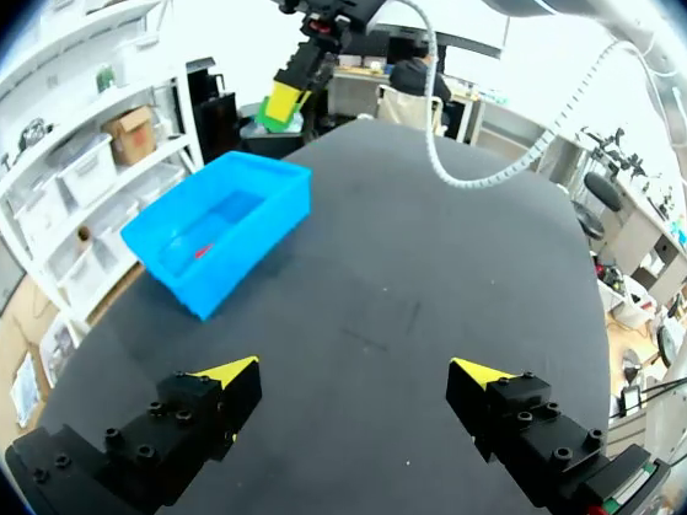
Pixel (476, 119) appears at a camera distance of 200.9 centimetres.
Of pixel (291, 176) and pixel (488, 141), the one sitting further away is pixel (488, 141).
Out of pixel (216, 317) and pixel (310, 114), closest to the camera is pixel (216, 317).
